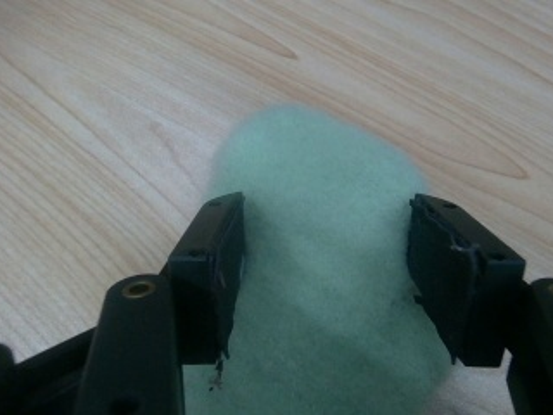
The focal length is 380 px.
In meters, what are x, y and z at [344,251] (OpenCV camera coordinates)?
(0.016, 0.010, 0.089)

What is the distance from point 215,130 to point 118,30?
6.3cm

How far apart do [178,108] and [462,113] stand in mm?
108

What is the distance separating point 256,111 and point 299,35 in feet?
0.141

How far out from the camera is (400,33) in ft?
0.519

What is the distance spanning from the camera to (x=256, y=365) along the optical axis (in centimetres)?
8.1

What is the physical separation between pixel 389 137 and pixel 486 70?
5.7 cm

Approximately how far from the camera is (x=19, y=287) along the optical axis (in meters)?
0.113

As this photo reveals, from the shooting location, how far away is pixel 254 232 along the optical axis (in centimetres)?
9.5

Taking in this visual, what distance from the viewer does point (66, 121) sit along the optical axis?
13.6cm

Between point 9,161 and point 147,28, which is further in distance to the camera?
point 147,28

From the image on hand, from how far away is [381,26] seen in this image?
15.9cm

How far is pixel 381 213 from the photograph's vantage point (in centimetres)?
9.3

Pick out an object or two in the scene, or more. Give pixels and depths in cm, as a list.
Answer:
- mitten (322,199): 9.3 cm

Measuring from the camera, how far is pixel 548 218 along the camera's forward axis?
0.127 meters

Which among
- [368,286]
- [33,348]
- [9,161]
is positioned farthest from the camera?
[9,161]

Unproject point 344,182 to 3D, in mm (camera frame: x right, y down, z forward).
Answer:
(18, -6, 95)

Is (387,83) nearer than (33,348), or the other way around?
(33,348)
